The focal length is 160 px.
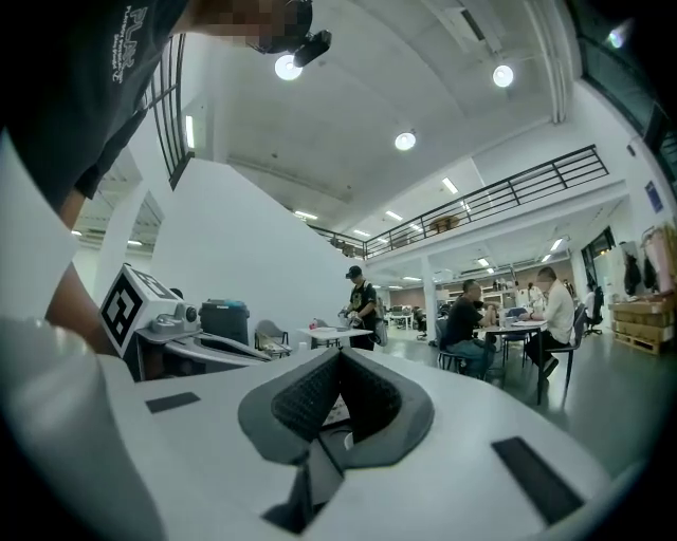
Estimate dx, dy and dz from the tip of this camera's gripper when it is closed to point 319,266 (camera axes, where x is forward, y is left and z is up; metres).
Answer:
(3.127, 0.401, 0.119)

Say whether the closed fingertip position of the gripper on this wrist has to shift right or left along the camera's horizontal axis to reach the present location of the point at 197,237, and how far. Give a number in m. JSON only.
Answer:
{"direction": "left", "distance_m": 2.125}

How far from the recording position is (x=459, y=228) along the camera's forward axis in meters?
3.130

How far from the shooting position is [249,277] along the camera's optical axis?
7.681 ft

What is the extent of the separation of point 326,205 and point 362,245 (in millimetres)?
2461

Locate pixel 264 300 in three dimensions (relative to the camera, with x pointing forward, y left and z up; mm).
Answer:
(2426, 1211, -495)

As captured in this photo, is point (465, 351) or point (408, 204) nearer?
point (465, 351)

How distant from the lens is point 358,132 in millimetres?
3620

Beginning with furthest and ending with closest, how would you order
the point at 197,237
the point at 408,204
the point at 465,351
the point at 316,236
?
the point at 408,204 → the point at 316,236 → the point at 197,237 → the point at 465,351

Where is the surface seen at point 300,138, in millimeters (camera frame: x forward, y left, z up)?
(3782, 1123, 3771)

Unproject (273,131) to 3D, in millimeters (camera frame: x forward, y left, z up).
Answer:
(3464, 1863, 3882)

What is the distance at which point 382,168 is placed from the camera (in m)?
4.751

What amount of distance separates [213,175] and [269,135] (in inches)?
102.79

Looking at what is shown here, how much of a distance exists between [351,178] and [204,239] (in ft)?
16.190

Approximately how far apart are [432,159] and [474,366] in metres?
5.196

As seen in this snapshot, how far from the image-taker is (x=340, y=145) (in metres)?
4.030

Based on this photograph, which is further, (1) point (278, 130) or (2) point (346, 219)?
(2) point (346, 219)

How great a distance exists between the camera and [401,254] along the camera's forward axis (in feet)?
14.801

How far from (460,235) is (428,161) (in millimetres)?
2601

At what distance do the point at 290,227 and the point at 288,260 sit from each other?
66.6 cm

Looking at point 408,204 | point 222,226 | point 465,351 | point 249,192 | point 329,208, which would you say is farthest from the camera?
point 329,208

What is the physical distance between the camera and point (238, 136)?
3.396m

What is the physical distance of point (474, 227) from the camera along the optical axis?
2.846 m

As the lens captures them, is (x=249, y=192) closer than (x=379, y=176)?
Yes

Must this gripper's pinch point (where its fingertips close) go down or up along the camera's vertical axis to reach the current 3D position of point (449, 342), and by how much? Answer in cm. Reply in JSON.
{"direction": "down", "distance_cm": 81.6}

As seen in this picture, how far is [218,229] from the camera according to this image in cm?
213.3

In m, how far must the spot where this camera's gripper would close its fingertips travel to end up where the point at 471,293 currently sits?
2.086
